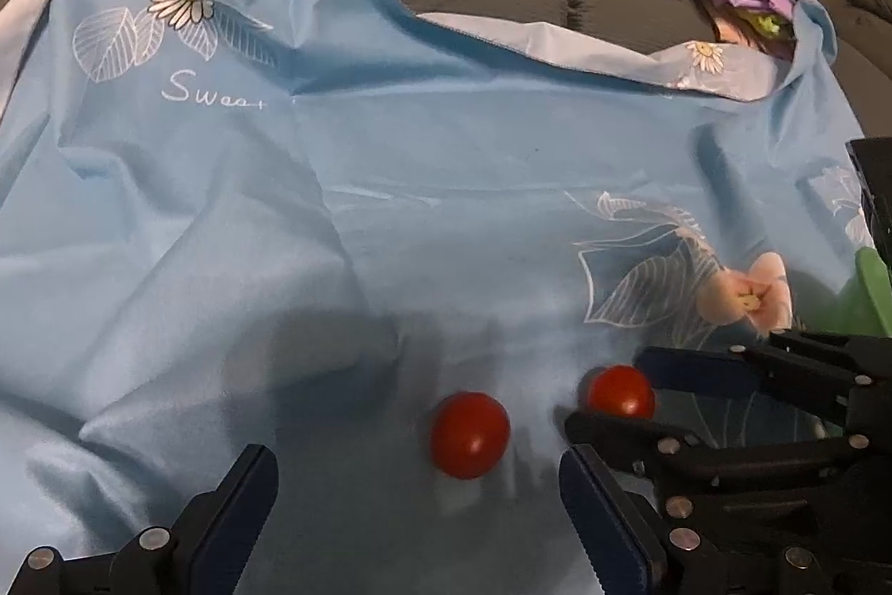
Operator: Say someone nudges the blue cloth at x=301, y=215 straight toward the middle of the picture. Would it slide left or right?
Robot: right
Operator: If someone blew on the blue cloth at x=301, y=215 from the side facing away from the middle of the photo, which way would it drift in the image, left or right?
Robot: right
